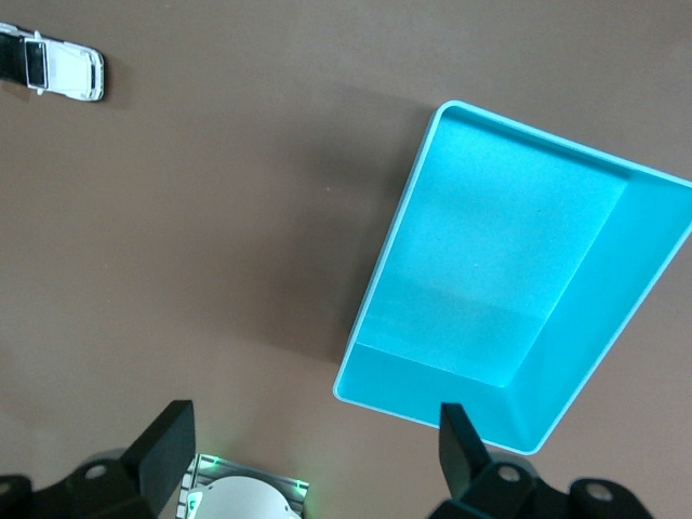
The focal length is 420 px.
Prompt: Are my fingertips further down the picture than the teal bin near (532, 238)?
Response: Yes.

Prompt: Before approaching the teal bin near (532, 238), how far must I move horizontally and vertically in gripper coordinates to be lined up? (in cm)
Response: Shift 22.1 cm right and 4.9 cm up.

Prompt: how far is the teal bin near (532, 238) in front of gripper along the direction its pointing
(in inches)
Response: Roughly 12.3 in ahead of the tips.

